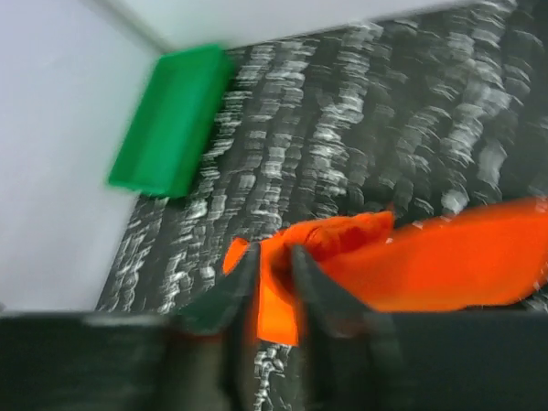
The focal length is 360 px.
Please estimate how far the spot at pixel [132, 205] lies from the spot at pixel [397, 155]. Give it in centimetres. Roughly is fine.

65 centimetres

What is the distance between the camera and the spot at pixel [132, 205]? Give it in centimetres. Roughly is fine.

90 centimetres

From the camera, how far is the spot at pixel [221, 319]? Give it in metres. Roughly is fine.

0.07 metres

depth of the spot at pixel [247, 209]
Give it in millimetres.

678 millimetres

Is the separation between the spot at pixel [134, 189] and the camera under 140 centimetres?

Yes

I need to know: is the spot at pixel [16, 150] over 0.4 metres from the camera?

Yes

